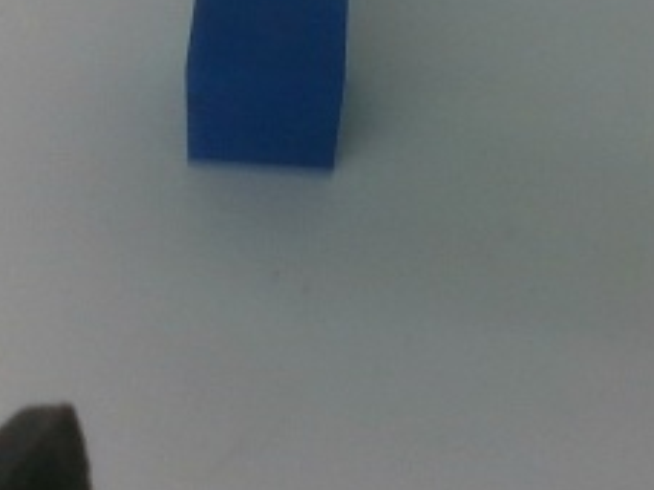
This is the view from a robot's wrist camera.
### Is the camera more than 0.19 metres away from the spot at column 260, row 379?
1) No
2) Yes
2)

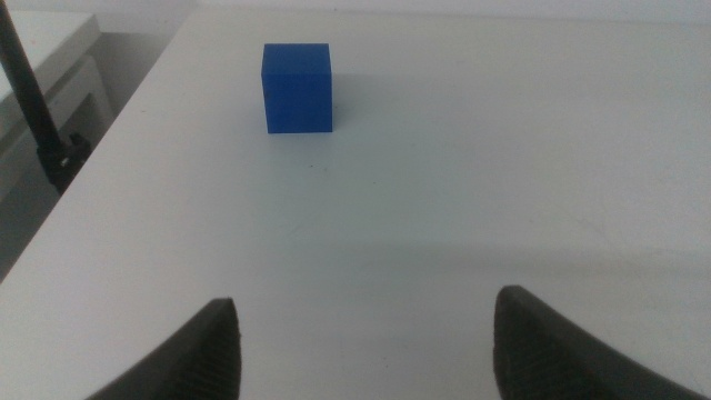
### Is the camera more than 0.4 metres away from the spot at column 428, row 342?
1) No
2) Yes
1)

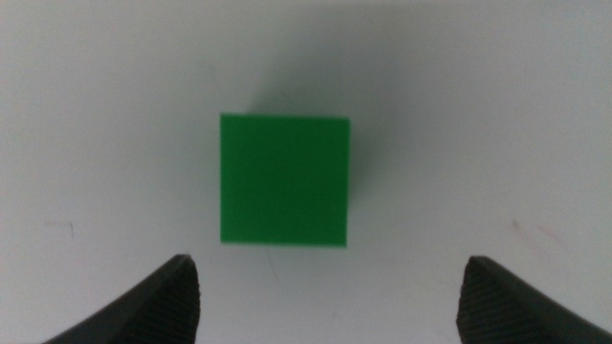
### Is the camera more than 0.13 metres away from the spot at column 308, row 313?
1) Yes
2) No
1)

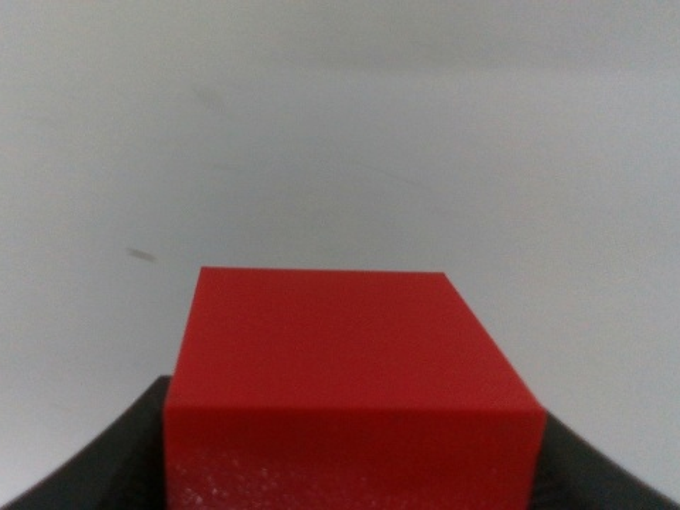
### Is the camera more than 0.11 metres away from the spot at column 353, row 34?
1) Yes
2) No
1)

